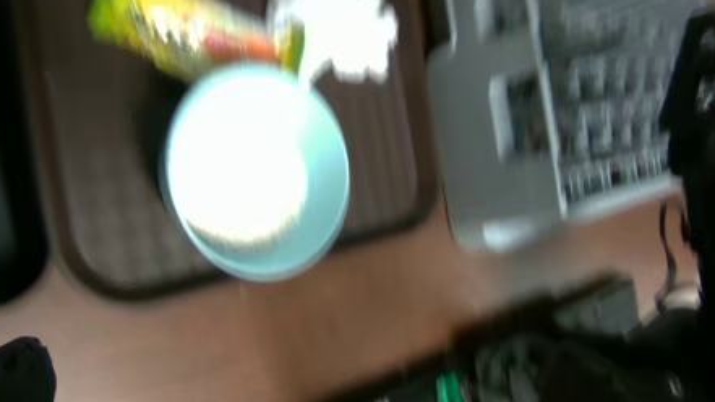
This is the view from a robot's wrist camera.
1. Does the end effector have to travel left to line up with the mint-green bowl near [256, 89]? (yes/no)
yes
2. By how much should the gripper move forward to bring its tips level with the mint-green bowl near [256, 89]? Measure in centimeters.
24.9 cm
